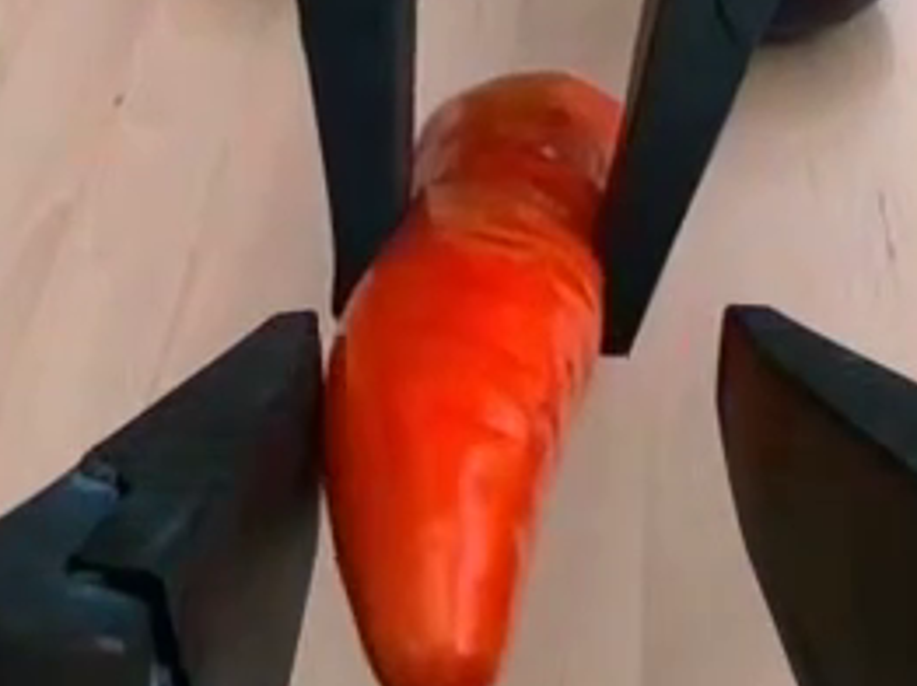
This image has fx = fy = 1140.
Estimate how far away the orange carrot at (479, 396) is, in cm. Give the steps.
Actual size ≈ 2.0 cm
Edges: (333, 351), (563, 422)
Size in pixels = sqrt((563 - 333)^2 + (422 - 351)^2) = 241 px
Distance from the camera = focal length * actual size / size in pixels = 1140 * 2.0 / 241 = 9.5 cm
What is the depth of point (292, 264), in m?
0.353
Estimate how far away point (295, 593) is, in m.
0.092
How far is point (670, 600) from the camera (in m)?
0.274
